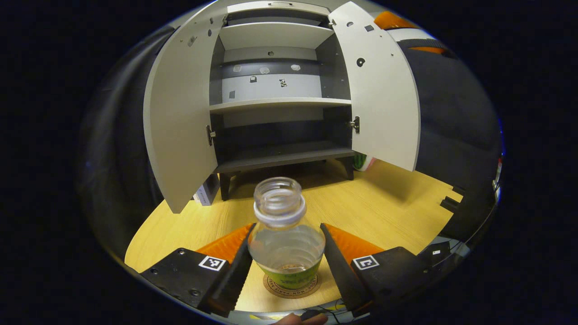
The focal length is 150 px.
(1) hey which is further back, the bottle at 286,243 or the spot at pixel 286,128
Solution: the spot at pixel 286,128
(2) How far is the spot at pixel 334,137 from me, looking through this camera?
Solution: 22 inches
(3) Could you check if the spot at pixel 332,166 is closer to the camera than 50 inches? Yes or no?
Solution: yes
